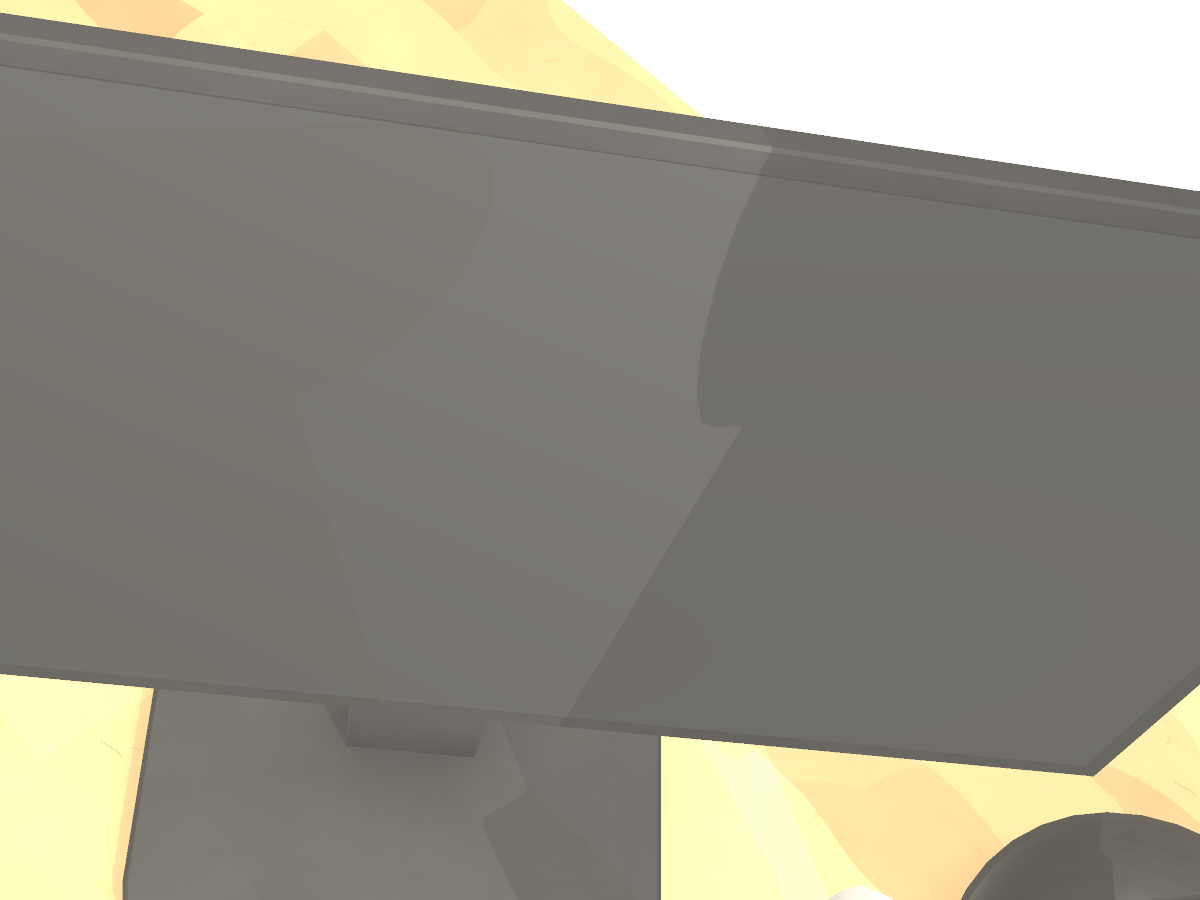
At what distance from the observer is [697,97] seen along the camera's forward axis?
2.090 metres

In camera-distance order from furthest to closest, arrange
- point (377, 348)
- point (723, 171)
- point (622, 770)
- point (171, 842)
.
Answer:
1. point (622, 770)
2. point (171, 842)
3. point (377, 348)
4. point (723, 171)

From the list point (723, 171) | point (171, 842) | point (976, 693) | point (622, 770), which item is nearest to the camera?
point (723, 171)

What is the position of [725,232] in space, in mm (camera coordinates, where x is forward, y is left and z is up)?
(447, -31, 54)

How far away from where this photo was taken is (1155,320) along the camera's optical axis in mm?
476

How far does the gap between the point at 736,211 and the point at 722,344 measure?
5.6 centimetres

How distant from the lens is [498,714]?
70.4 cm

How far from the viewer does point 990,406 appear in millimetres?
512

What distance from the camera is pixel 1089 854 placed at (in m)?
0.771

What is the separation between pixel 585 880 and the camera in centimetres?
74.8

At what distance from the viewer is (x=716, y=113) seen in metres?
2.082

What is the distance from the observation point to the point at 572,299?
1.549 ft

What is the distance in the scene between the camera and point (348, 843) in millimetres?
736

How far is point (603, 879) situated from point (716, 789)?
72 millimetres

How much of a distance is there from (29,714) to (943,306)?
45.5 centimetres

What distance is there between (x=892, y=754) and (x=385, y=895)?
215 mm

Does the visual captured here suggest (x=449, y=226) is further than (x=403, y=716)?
No

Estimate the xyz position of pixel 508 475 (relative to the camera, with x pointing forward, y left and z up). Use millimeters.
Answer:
(549, 28, -8)

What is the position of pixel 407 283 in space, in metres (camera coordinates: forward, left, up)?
(0.467, 0.050, 0.044)

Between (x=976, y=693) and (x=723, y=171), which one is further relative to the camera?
(x=976, y=693)

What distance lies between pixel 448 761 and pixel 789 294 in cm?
36.1

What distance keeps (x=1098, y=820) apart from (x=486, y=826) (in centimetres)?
26.0
